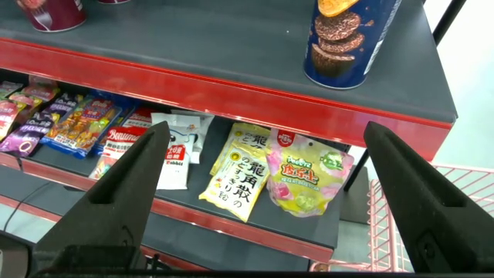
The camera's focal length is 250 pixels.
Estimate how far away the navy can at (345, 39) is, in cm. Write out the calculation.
Physical size ≈ 6.5 cm
Endpoints: (309, 32), (379, 47)
Size in pixels = √((379 − 309)² + (47 − 32)²) = 72 px
Depth = focal length × physical size ÷ size in pixels = 250 × 6.5 ÷ 72 = 22.6 cm
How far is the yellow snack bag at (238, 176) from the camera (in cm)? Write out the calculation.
Physical size ≈ 18.5 cm
Endpoints: (223, 208), (254, 146)
Size in pixels = √((254 − 223)² + (208 − 146)²) = 69 px
Depth = focal length × physical size ÷ size in pixels = 250 × 18.5 ÷ 69 = 67.0 cm
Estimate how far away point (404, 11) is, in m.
0.37
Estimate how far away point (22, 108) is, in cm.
79.2
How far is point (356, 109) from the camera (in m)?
0.25
